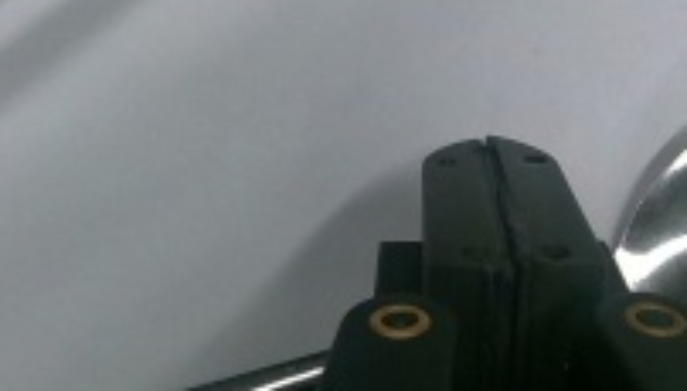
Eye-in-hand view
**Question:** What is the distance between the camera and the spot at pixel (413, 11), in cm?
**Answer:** 12.8

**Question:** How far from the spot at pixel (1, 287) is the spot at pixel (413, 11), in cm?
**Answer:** 8.0

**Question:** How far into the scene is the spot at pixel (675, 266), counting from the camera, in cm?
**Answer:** 10.5

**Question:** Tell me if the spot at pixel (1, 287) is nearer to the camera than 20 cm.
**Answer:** yes

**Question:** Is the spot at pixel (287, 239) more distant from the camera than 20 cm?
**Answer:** no

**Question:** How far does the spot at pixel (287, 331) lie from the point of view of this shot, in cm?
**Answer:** 11.5

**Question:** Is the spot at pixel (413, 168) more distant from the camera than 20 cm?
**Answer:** no

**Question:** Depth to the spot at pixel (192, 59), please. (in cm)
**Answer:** 12.8

